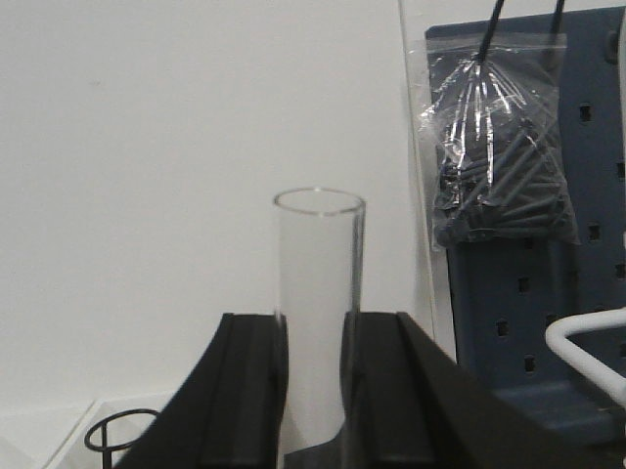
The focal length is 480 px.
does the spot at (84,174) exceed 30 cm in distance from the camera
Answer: yes
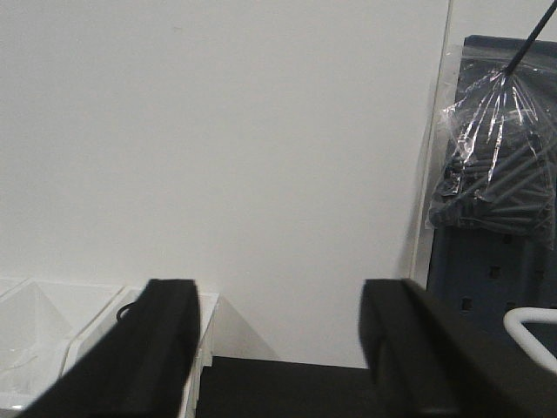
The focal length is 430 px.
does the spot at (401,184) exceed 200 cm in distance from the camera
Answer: no
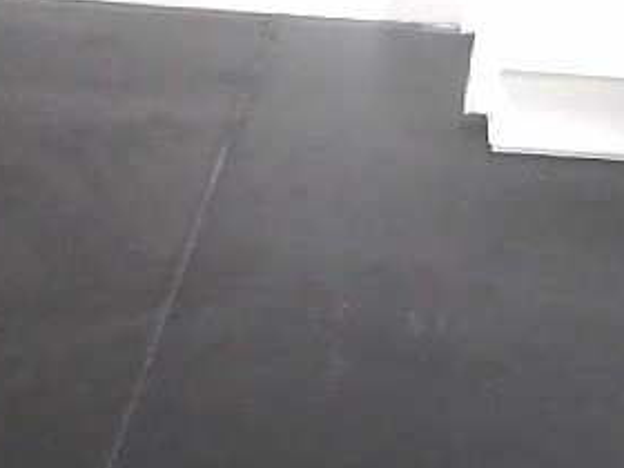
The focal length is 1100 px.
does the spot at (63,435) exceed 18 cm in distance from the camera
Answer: yes
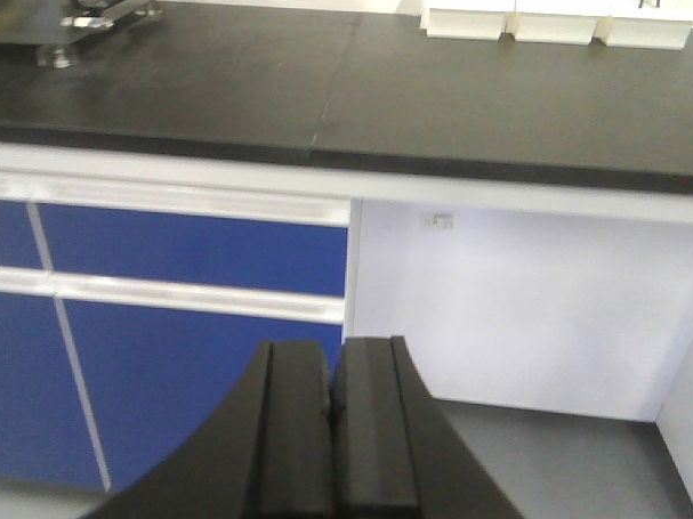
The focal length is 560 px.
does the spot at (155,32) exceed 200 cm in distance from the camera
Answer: no
